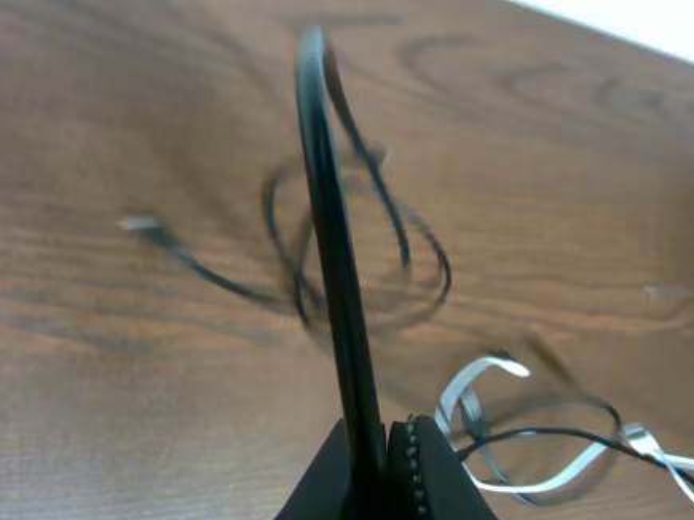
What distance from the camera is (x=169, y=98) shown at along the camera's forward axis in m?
0.358

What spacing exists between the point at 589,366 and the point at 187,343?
341mm

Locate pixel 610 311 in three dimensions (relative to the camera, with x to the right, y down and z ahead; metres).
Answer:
(0.251, 0.049, 0.475)

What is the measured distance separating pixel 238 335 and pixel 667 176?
51.1cm

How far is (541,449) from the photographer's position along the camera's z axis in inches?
16.01

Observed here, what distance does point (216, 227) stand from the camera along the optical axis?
0.349 metres

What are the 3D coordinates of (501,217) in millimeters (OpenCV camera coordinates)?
(137, -37, 448)

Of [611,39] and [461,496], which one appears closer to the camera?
[461,496]

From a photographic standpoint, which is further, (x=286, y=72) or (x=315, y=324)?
(x=286, y=72)

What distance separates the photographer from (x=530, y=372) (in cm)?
42.1

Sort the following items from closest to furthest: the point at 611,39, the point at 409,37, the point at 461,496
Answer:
the point at 461,496, the point at 409,37, the point at 611,39

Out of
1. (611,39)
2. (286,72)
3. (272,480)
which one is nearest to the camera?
(272,480)

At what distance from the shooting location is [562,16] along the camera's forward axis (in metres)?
0.549

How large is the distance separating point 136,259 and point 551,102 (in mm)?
414

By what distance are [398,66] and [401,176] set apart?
4.01 inches

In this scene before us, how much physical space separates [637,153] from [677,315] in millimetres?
181

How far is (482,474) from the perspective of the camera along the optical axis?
0.381m

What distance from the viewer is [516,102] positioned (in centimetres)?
49.0

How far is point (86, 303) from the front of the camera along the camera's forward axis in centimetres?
31.0

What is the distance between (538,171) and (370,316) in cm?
23.2

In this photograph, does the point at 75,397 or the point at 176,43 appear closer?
the point at 75,397

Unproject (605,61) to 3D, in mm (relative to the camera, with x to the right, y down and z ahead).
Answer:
(294, -226, 565)

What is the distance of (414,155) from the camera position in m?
0.427
